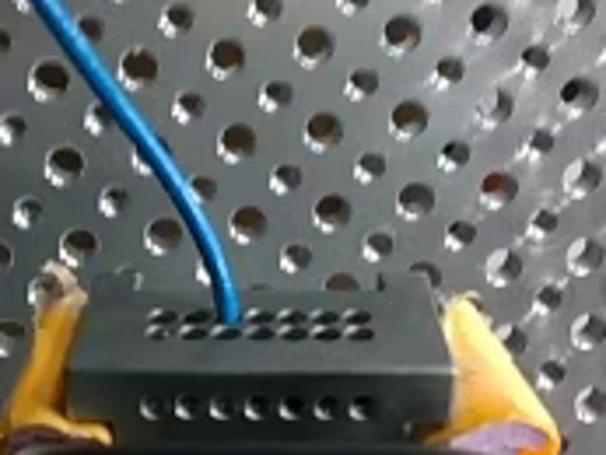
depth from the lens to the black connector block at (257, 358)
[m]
0.110 metres.
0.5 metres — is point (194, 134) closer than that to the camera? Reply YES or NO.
YES.
